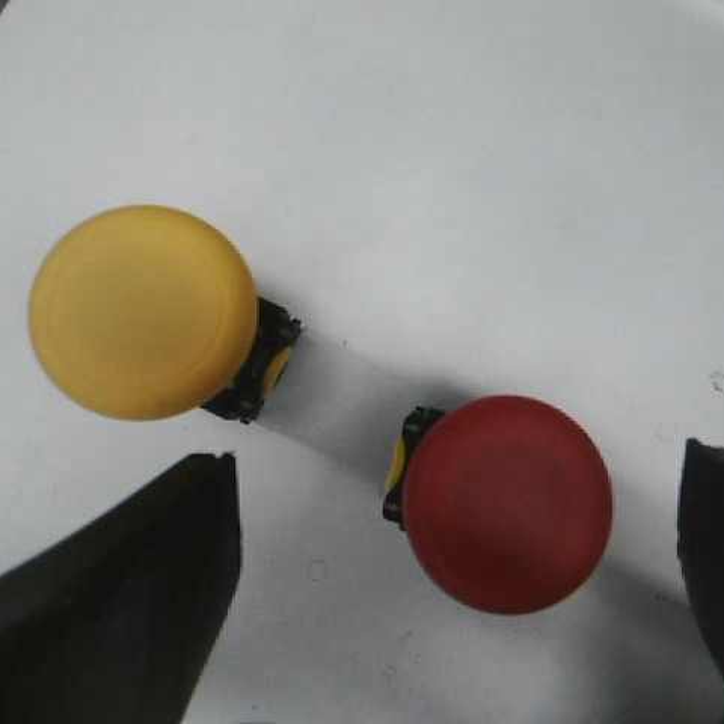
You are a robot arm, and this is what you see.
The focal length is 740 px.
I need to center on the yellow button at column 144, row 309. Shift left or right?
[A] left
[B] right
[A] left
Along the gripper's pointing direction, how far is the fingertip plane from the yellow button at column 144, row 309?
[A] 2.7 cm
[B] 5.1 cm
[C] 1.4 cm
[A] 2.7 cm
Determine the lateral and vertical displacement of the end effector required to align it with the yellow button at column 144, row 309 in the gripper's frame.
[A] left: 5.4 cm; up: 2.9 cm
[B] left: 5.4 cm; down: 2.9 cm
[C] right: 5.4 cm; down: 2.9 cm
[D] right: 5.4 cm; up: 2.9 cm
[A] left: 5.4 cm; up: 2.9 cm
